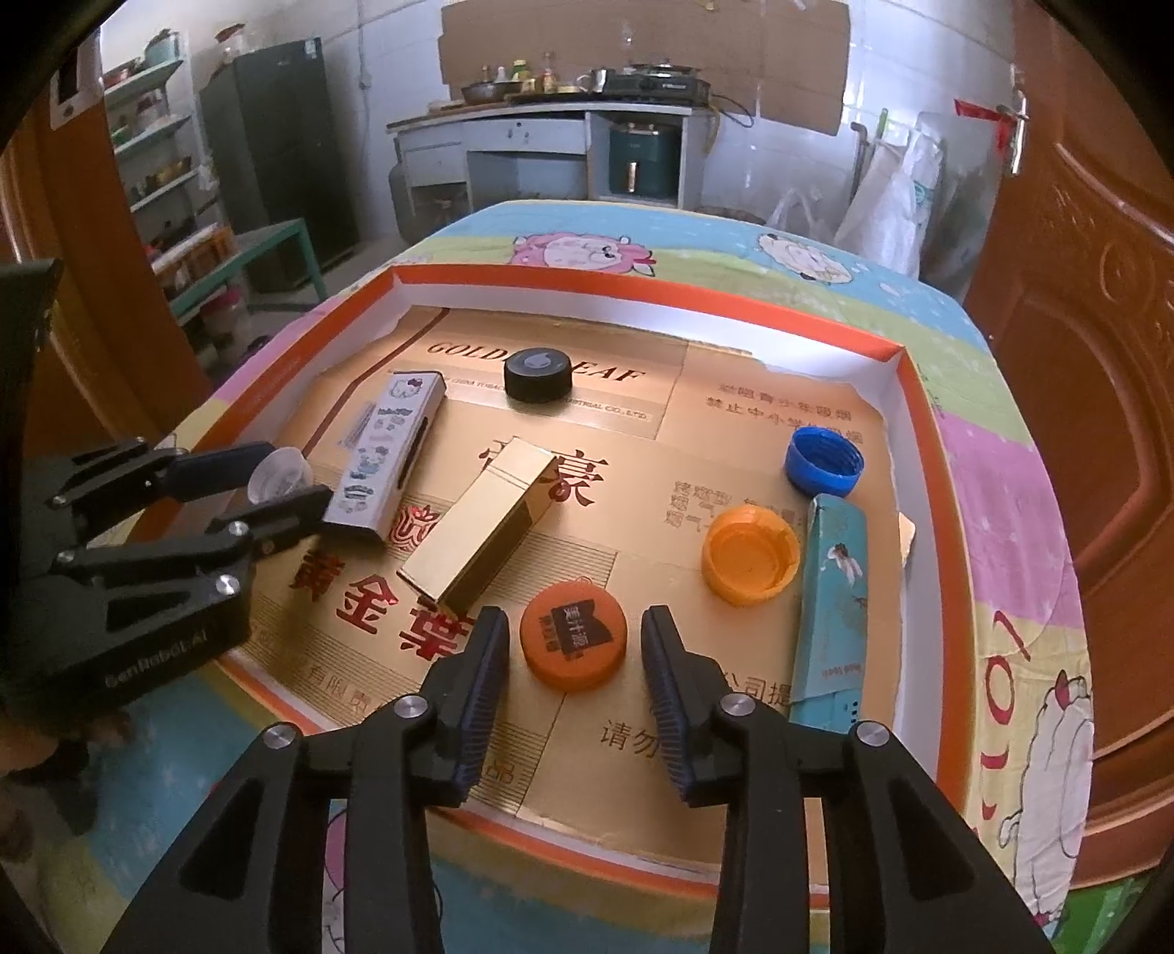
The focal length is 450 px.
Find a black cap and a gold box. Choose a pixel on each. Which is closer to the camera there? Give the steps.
Black cap: at (538, 374), depth ≈ 18.0 cm
Gold box: at (483, 537), depth ≈ 12.9 cm
Compare the depths: 12.9 < 18.0
Closer to the camera: gold box
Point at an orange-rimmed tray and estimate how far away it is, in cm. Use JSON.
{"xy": [646, 285], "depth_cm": 20.5}
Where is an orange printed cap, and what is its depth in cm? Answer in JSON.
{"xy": [571, 644], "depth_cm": 11.5}
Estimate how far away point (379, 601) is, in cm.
13.8
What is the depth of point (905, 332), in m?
0.251
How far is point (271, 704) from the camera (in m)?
0.088
